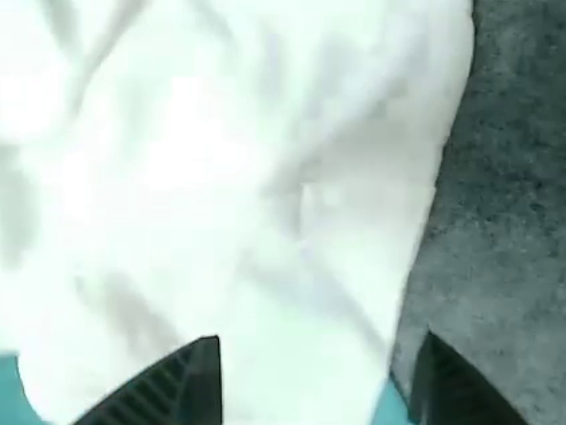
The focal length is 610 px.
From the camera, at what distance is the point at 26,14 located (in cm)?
17.8

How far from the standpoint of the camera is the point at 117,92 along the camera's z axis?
0.593 ft

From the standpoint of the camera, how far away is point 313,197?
0.606 feet

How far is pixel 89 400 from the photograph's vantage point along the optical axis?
177mm

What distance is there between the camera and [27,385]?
0.17 meters

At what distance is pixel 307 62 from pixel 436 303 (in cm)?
8.3

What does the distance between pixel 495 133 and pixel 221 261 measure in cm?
8.9

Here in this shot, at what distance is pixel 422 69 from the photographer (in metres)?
0.18

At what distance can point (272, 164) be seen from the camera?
7.13 inches

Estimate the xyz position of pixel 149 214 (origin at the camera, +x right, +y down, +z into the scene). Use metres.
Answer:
(-0.040, 0.001, 0.180)

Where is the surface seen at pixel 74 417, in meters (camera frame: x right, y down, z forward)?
(-0.063, 0.062, 0.177)

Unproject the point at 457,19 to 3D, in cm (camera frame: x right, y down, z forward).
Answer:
(5.0, -5.5, 18.0)

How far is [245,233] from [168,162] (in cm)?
3.1

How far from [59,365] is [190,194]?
0.209 ft

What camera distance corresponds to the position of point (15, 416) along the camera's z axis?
0.17 m

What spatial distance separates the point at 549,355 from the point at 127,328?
12.7 cm

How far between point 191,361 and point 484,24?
0.13 metres

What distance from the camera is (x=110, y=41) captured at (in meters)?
0.18
